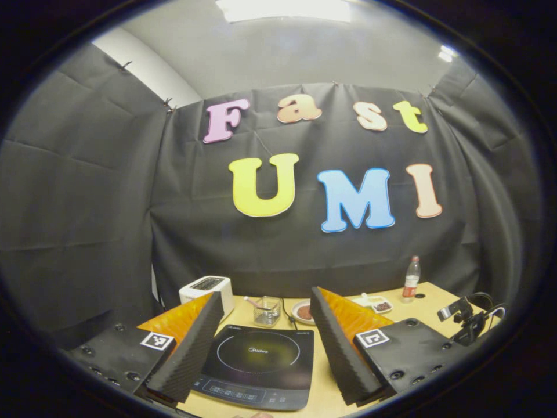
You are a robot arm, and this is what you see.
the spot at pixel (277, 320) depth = 60.2 centimetres
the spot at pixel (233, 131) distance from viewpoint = 99.9 centimetres
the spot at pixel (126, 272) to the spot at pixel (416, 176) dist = 163.4 centimetres
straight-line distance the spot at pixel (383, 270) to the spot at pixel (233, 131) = 120.0 centimetres
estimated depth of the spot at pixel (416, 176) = 81.7 centimetres
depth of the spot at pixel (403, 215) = 81.0 centimetres
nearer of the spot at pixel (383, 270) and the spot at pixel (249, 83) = the spot at pixel (383, 270)
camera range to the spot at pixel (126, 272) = 63.5 centimetres
